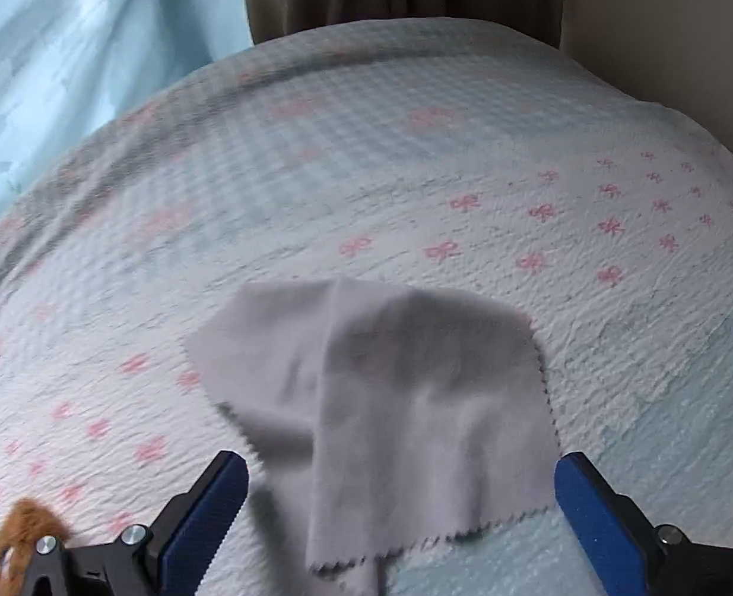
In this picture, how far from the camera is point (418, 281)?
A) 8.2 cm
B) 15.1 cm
B)
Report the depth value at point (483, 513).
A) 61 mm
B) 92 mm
B)
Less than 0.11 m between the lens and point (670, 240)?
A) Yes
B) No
B)
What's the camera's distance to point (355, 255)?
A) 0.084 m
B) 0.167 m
B)
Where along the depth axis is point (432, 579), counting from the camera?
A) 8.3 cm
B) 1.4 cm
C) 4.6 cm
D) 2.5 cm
A)
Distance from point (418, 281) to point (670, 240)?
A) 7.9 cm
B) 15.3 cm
B)
